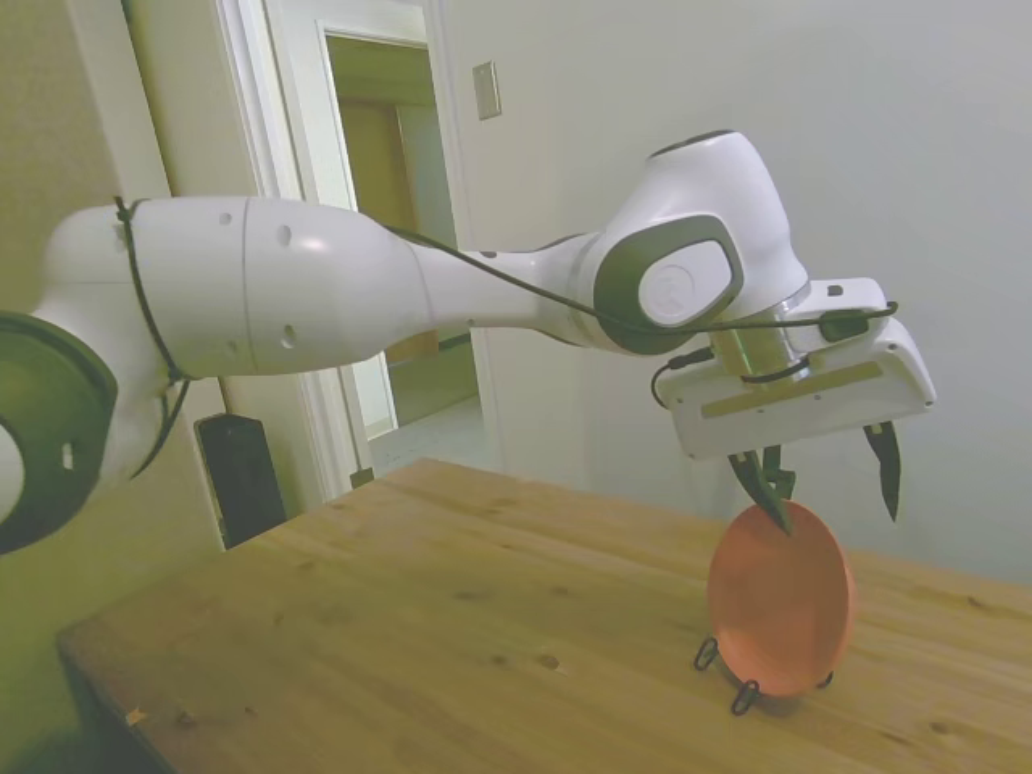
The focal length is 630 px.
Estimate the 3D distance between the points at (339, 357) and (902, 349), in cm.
38.5
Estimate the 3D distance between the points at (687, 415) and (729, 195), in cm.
19.1
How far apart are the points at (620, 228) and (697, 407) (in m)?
0.19
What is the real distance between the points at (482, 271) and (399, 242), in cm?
8.6
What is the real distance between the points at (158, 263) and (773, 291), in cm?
39.1
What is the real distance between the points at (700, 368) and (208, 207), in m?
0.38
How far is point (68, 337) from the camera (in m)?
0.31
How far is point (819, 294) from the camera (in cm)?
46.9
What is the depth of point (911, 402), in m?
0.47
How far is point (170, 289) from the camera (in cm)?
33.8
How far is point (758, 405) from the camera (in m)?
0.52
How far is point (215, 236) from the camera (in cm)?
34.5
